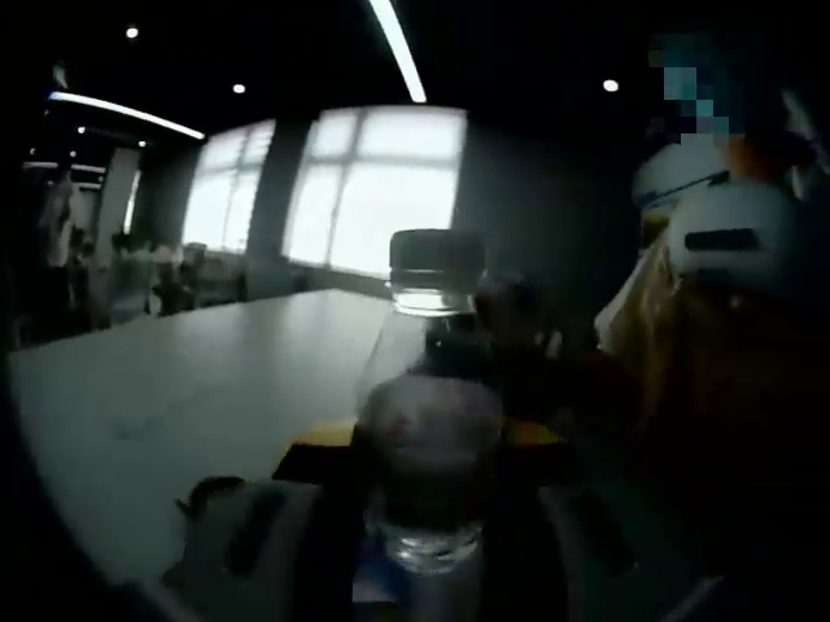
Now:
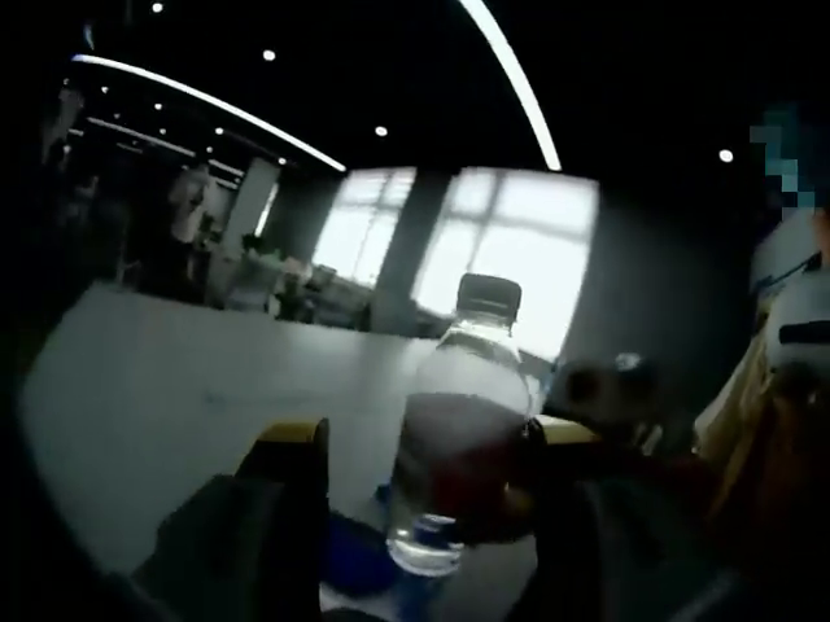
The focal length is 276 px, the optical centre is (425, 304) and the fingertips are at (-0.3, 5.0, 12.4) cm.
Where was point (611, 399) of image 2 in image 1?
[506, 321]
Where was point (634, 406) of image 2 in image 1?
[527, 319]
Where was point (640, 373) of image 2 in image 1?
[529, 291]
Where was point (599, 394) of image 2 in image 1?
[493, 319]
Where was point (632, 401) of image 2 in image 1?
[523, 315]
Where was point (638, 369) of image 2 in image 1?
[527, 287]
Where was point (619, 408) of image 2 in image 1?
[514, 326]
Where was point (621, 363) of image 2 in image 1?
[508, 286]
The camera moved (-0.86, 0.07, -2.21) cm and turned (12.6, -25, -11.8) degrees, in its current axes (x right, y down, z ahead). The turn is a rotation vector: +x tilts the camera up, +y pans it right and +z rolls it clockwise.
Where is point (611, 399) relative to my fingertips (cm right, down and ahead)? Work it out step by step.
Same point in image 1: (506, 321)
Lens distortion: too large to triangulate
Depth by eye ≈ 15.2 cm
Right of the camera ≈ 13.0 cm
Down from the camera ≈ 6.7 cm
Offset = (right, down, depth) - fingertips = (13.0, 6.7, 15.2) - (-0.3, 5.0, 12.4) = (13.3, 1.7, 2.8) cm
Between the fingers? no
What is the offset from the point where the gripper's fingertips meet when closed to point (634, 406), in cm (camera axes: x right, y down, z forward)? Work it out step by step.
Same point in image 1: (527, 319)
Lens distortion: too large to triangulate
Depth by eye ≈ 14.4 cm
Right of the camera ≈ 14.9 cm
Down from the camera ≈ 7.3 cm
Offset = (right, down, depth) - fingertips = (14.9, 7.3, 14.4) - (-0.3, 5.0, 12.4) = (15.2, 2.3, 2.0) cm
Between the fingers? no
